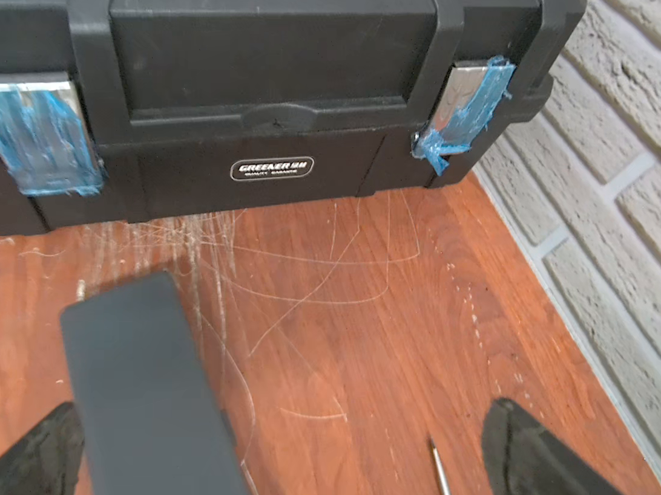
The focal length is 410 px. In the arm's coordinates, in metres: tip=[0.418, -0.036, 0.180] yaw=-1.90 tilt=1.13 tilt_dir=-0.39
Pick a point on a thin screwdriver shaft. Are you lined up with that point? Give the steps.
Thin screwdriver shaft: at (447, 491)
Where the gripper would land, going straight down: (252, 483)
Gap right in the picture ≈ 0.118 m
Gap up in the picture ≈ 0.001 m
Picture right, in the arm's axes = (cos(yaw), sin(yaw)) = (cos(-1.90), sin(-1.90)) = (-0.323, -0.946)
Picture up, in the arm's axes = (-sin(yaw), cos(yaw)) = (0.946, -0.323)
Move = gap right × picture right + gap up × picture up = 0.118 × (-0.323, -0.946) + 0.001 × (0.946, -0.323) = (-0.037, -0.112) m
New position = tip + move = (0.418, -0.036) + (-0.037, -0.112) = (0.381, -0.148) m
Distance to move = √((-0.037)² + (-0.112)²) = 0.118 m
Lined up (within 0.02 m)? 0.118 ≥ 0.02, so no
